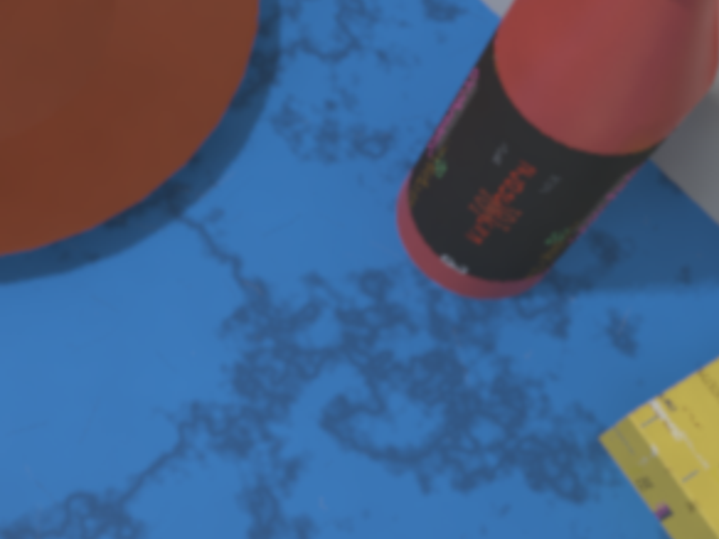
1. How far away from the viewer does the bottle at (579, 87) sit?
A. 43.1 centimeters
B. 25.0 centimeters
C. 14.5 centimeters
A.
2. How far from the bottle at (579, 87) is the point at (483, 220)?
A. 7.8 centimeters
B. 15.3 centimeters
A.
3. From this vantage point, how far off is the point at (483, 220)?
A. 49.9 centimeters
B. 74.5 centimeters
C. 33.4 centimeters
A.
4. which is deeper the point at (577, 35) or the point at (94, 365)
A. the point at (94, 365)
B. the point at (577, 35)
A.
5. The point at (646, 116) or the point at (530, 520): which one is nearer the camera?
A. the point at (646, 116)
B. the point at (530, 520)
A.
